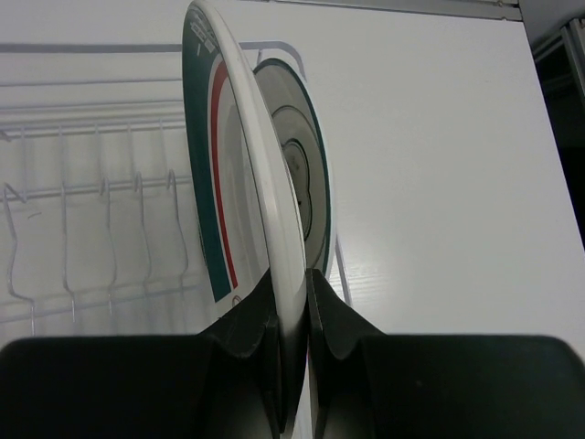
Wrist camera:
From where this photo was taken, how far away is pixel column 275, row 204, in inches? ~4.0in
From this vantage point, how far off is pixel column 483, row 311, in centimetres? ~43.0cm
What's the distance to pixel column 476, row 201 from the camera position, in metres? ~0.461m
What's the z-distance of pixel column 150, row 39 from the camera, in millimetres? ~403mm
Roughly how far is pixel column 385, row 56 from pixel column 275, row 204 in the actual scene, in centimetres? ~45.4cm
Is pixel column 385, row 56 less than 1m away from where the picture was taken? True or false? True
